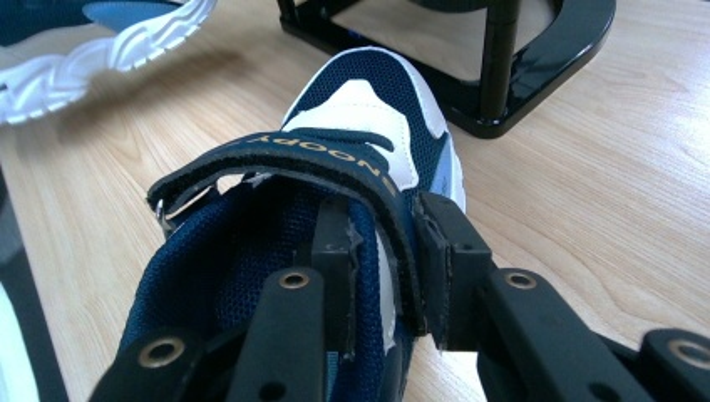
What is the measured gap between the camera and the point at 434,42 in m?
0.316

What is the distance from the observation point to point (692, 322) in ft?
0.514

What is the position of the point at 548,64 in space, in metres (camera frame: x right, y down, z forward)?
(0.136, -0.095, 0.253)

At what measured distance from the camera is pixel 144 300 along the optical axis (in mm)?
90

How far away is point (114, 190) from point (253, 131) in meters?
0.117

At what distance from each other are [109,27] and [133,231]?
0.554ft

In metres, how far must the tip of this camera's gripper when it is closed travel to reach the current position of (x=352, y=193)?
0.025

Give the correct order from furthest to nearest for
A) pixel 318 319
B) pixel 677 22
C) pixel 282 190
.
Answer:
1. pixel 677 22
2. pixel 282 190
3. pixel 318 319

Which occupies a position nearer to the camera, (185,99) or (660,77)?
(660,77)

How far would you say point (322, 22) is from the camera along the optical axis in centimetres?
34.9

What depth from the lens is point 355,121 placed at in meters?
0.147

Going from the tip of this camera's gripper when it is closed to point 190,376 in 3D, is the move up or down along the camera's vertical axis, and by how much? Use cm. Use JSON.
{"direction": "down", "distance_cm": 1.9}

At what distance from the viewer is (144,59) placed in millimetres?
307

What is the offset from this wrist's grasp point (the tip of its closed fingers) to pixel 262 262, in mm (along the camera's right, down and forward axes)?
(-38, 13, 1)

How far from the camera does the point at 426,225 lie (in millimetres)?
89

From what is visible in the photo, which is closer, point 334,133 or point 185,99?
point 334,133

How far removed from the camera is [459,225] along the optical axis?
3.37 inches

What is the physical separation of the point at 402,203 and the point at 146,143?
11.44 inches

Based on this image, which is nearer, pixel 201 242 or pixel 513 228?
pixel 201 242

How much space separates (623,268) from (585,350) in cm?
15.7

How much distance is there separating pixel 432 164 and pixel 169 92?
30.5cm

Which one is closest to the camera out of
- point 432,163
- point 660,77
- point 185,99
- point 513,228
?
point 432,163

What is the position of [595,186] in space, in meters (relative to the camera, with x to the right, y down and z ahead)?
(0.136, -0.008, 0.204)

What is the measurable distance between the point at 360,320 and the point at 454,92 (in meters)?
0.211

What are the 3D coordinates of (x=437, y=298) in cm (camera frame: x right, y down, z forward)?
(1.9, 2.2, 8.1)

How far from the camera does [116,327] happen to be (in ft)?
0.690

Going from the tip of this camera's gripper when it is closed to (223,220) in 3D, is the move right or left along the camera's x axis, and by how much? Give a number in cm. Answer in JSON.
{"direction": "left", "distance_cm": 4.5}
